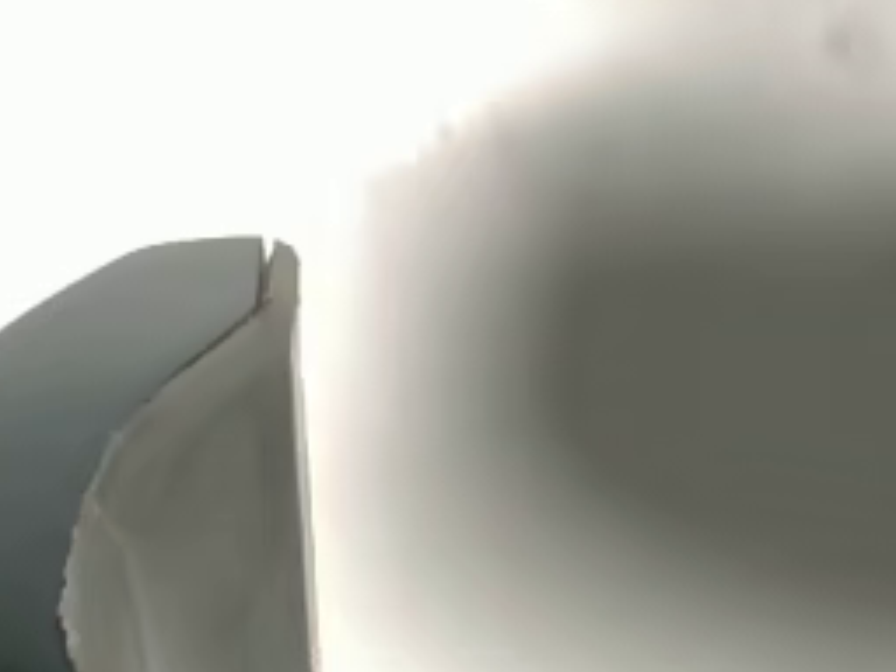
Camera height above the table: 21.8 centimeters
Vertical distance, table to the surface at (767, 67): 0.0 centimeters
